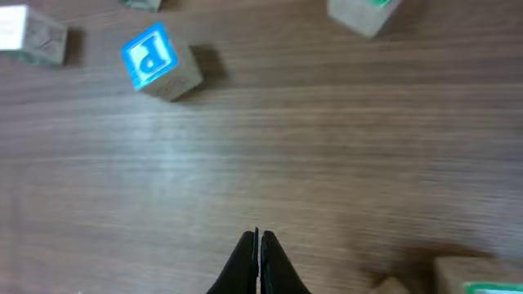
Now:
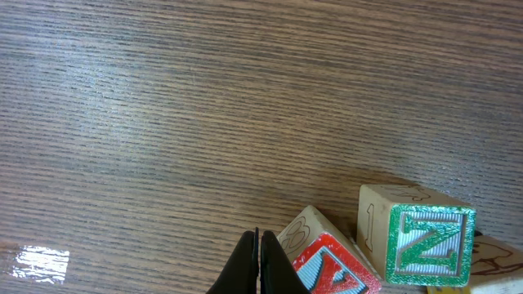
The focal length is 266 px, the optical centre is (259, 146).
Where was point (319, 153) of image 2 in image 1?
[389, 229]
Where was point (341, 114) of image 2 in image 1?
[405, 195]
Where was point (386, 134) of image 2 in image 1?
[451, 209]
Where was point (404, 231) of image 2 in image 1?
out of view
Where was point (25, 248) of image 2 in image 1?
out of view
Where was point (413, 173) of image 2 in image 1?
[487, 245]
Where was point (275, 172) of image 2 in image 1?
[352, 248]
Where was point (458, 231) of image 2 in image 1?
out of view
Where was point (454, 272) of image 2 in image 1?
out of view
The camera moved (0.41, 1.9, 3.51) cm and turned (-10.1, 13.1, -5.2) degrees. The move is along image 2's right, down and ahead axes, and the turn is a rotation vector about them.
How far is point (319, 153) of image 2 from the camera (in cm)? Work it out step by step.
In image 1: (389, 229)
Lens distortion: small
Without the rotation = (389, 229) rotated by (10.1, -13.1, 5.2) degrees = (312, 183)
Disparity in y = 183 - 153 = 30 px
Pixels from centre = 183 - 146 = 37 px
Depth = (focal length · move down - pixels from centre · move ahead) / disparity = (266 · 1.9 - 37 · 3.51) / 30 = (505.4 - 129.87) / 30 = 375.53 / 30 = 12.5 cm
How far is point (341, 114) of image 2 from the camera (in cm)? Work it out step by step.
In image 1: (405, 195)
Lens distortion: small
Without the rotation = (405, 195) rotated by (10.1, -13.1, 5.2) degrees = (329, 154)
Disparity in y = 154 - 114 = 40 px
Pixels from centre = 154 - 146 = 8 px
Depth = (focal length · move down - pixels from centre · move ahead) / disparity = (266 · 1.9 - 8 · 3.51) / 40 = (505.4 - 28.08) / 40 = 477.32 / 40 = 11.9 cm
